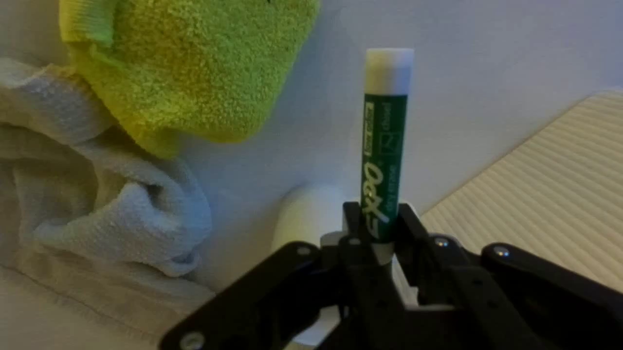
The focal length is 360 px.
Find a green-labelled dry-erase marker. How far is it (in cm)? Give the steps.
Position in the image: (385, 136)
Edge pixels: (380, 241), (390, 48)
Span in the image = sqrt((390 - 380)**2 + (241 - 48)**2) = 193 px
Actual span ~ 7.9 cm
Distance = focal length * actual span / span in the image = 360 * 7.9 / 193 = 14.7 cm
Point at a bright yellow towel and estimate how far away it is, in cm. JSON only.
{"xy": [200, 67], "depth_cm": 18.5}
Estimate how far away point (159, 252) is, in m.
0.255
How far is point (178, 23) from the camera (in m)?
0.171
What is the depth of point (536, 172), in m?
0.270
